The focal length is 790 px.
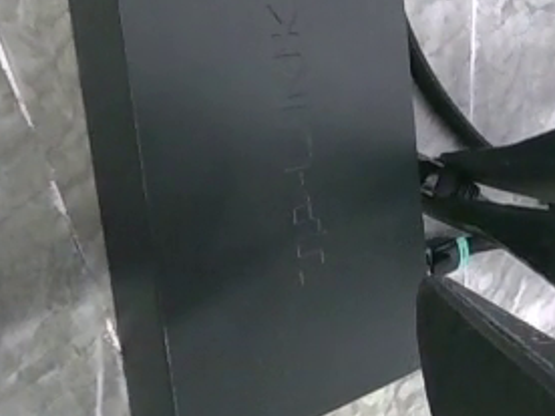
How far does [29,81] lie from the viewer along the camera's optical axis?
0.19m

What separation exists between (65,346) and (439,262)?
0.449 ft

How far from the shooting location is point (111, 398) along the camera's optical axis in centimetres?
21.4

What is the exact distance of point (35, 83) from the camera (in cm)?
19.3

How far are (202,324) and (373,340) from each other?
64mm

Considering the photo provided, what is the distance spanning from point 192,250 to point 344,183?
0.181ft

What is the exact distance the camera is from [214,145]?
0.20 meters

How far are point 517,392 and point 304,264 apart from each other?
0.12m

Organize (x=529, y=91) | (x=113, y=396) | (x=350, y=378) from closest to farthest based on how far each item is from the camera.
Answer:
(x=113, y=396) → (x=350, y=378) → (x=529, y=91)

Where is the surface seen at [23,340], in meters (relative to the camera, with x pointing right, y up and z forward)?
(-0.065, -0.034, 0.196)

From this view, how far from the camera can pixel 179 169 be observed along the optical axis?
193 mm

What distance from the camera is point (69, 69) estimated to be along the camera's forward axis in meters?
0.20

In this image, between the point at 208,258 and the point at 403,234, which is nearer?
the point at 208,258

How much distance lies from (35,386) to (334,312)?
0.283 ft

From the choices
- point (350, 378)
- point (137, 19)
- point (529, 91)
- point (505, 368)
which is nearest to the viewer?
point (505, 368)

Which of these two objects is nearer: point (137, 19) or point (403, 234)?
point (137, 19)

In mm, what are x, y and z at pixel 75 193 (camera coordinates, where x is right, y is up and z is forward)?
(-53, 4, 202)

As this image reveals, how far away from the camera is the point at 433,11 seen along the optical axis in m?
0.29

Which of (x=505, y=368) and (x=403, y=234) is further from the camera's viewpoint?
(x=403, y=234)

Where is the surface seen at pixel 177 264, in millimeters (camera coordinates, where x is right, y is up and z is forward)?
(-25, -14, 195)

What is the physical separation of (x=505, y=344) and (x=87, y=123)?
0.13 meters

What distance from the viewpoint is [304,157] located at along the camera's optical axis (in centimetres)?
21.9

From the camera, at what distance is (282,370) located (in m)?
0.22
